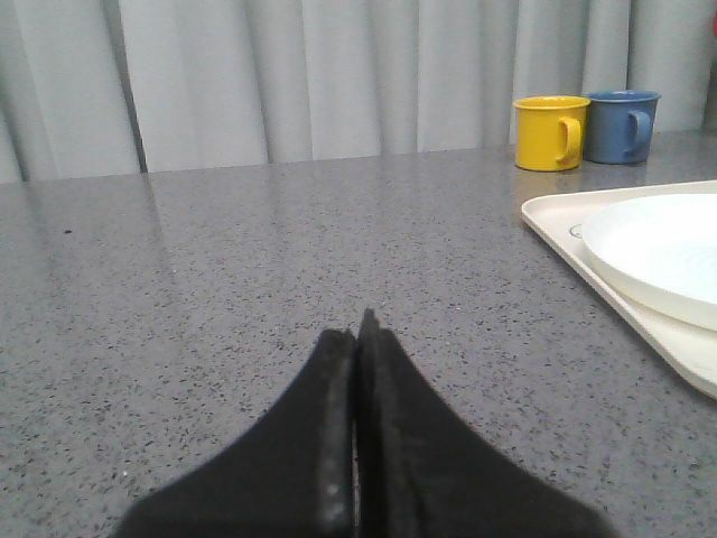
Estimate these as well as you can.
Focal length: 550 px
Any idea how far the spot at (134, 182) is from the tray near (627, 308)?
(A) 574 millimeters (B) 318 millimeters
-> (A) 574 millimeters
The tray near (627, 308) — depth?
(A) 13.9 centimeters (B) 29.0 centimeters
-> (B) 29.0 centimeters
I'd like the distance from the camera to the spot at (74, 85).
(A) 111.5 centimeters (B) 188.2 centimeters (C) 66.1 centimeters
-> (C) 66.1 centimeters
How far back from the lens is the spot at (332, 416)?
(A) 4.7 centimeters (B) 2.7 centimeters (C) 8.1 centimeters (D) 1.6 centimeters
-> (C) 8.1 centimeters
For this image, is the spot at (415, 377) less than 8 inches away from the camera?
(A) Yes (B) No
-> (A) Yes
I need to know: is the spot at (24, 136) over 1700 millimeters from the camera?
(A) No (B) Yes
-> (A) No
